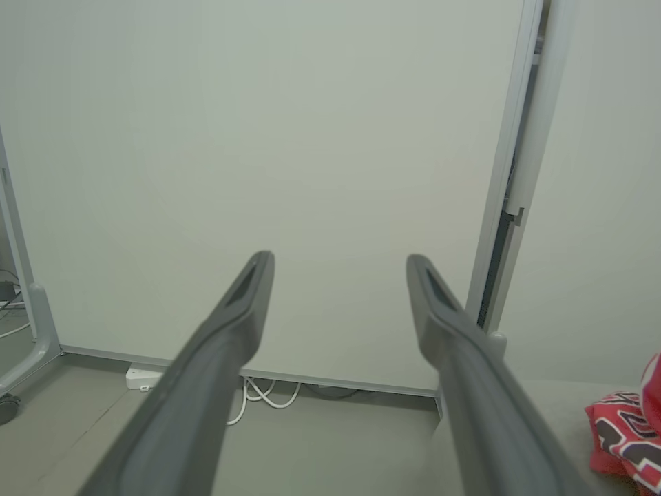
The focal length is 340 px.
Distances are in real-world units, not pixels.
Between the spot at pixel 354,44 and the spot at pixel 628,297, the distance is 0.690 meters.
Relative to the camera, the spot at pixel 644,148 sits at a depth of 0.521 meters.
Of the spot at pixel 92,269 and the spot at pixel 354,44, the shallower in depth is the spot at pixel 354,44.
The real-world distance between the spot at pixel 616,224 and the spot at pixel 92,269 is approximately 1.057 meters.
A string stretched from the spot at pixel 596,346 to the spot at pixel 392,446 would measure 0.472 meters.
